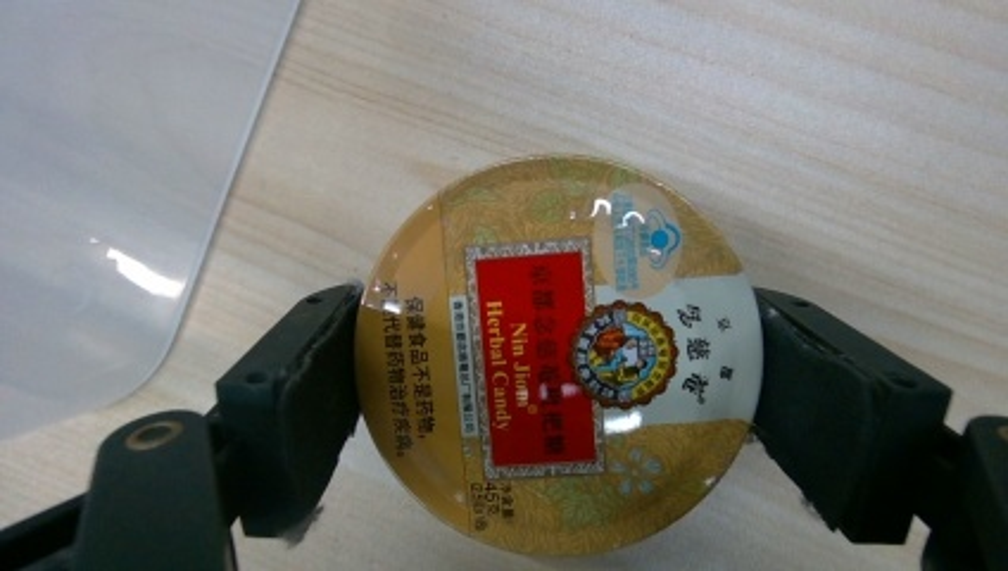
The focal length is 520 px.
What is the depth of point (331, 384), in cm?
7.7
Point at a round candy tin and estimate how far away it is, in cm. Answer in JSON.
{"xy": [562, 343], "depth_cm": 7.6}
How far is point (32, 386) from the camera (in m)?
0.12
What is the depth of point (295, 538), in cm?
12.0
